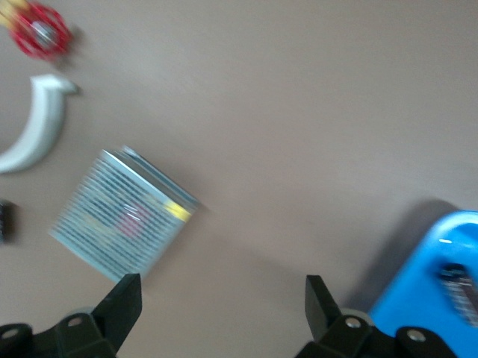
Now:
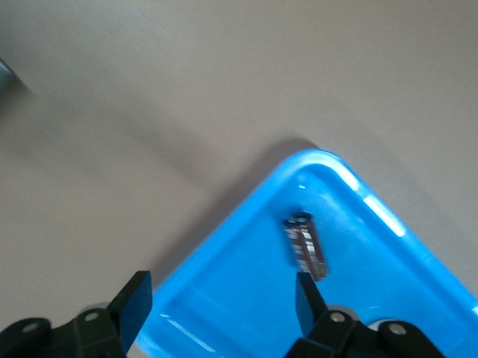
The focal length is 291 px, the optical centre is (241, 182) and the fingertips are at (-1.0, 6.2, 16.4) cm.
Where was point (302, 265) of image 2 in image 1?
[469, 313]
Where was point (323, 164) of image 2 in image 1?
[472, 222]
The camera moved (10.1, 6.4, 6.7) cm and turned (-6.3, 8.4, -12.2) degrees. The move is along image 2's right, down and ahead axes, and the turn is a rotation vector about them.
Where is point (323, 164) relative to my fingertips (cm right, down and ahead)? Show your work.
Same point in image 1: (472, 222)
Lens distortion: small
With the camera's turn undone = (472, 222) rotated by (6.3, -8.4, 12.2) degrees = (398, 226)
Shift in x = 398 - 323 = 75 px
Pixels from centre = 398 - 241 = 157 px
Depth = (focal length × move right - pixels from centre × move ahead) / shift = (291 × 10.1 - 157 × 6.7) / 75 = (2939.1 - 1051.9) / 75 = 1887.2 / 75 = 25.2 cm
Right of the camera = (x - centre x) × depth / focal length = (323 - 241) × 25.2 / 291 = 7.1 cm
Down from the camera = (y - centre y) × depth / focal length = (164 - 182) × 25.2 / 291 = -1.6 cm
From the fingertips = (right, down, depth) - fingertips = (7.1, -1.6, 25.2) - (-1.0, 6.2, 16.4) = (8.1, -7.8, 8.8) cm
Would closing now pinch that exact spot? no
